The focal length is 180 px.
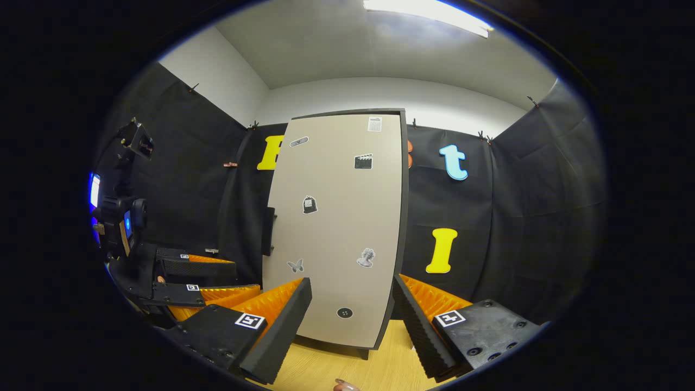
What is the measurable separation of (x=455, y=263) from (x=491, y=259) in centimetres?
22.3

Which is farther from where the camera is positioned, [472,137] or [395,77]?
[395,77]

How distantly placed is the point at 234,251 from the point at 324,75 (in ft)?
7.493

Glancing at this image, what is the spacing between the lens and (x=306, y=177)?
42.1cm

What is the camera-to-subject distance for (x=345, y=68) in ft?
4.887

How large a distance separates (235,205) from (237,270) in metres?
0.487

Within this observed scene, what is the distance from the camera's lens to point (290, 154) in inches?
17.87

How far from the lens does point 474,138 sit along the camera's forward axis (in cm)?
87.7

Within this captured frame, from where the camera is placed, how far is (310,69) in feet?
4.951

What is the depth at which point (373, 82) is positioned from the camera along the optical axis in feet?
5.152

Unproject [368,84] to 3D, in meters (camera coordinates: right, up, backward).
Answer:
(0.224, 1.475, -1.567)

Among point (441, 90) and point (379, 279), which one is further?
point (441, 90)

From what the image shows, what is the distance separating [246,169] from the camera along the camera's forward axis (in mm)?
1032

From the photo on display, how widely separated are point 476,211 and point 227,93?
237.0 cm

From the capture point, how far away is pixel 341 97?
1.558 metres

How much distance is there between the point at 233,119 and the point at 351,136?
3.884 feet

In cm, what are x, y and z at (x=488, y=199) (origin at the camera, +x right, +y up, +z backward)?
(81.4, 0.4, -77.1)

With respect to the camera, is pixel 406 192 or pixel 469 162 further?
pixel 469 162

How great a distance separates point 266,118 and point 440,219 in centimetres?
201.4

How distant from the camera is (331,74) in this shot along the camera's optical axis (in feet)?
5.284

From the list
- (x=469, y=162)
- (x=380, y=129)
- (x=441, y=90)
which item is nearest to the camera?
(x=380, y=129)

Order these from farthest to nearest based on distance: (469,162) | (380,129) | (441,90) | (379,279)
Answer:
(441,90) > (469,162) > (380,129) > (379,279)

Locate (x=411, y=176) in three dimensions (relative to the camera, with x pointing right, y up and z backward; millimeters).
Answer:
(345, 141, -898)
